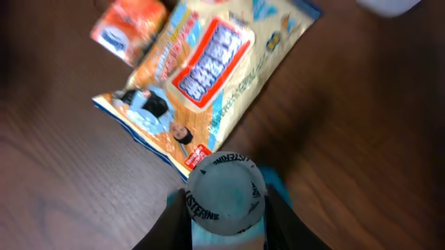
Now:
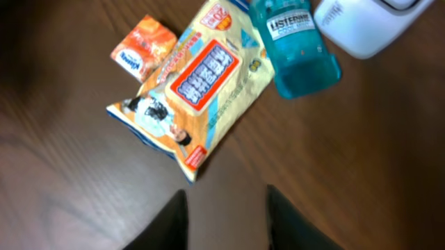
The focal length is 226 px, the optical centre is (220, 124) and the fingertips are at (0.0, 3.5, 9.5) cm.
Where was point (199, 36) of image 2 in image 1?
[196, 18]
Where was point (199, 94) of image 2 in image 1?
[203, 90]
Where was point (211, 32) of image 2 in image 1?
[211, 8]
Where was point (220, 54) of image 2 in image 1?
[225, 37]
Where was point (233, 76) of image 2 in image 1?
[244, 62]
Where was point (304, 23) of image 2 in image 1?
out of view
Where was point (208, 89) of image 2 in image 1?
[214, 82]
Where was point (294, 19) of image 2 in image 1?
out of view
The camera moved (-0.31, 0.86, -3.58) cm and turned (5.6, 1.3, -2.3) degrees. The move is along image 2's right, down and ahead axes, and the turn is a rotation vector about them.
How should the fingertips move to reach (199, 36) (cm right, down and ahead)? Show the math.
Match in image 1: (196, 18)
Lens distortion: small
Corrected for the turn = (196, 18) rotated by (-5.6, -1.3, 2.3) degrees = (196, 43)
Disparity in y = 43 - 36 = 7 px, too small to triangulate
Depth ≈ 26.8 cm
Right of the camera = (x - centre x) × depth / focal length = (199 - 220) × 26.8 / 226 = -2.5 cm
Down from the camera = (y - centre y) × depth / focal length = (36 - 124) × 26.8 / 226 = -10.4 cm
Offset = (right, down, depth) - fingertips = (-2.5, -10.4, 26.8) - (0.0, 3.5, 9.5) = (-2.5, -13.9, 17.3) cm
Between the fingers? no
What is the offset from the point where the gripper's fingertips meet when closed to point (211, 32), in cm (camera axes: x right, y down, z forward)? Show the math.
Match in image 1: (211, 8)
Lens distortion: small
Corrected for the turn = (211, 8) rotated by (-5.6, -1.3, 2.3) degrees = (210, 34)
Disparity in y = 34 - 32 = 2 px, too small to triangulate
Depth ≈ 27.1 cm
Right of the camera = (x - centre x) × depth / focal length = (211 - 220) × 27.1 / 226 = -1.1 cm
Down from the camera = (y - centre y) × depth / focal length = (32 - 124) × 27.1 / 226 = -11.0 cm
Offset = (right, down, depth) - fingertips = (-1.1, -11.0, 27.1) - (0.0, 3.5, 9.5) = (-1.1, -14.5, 17.6) cm
Between the fingers? no
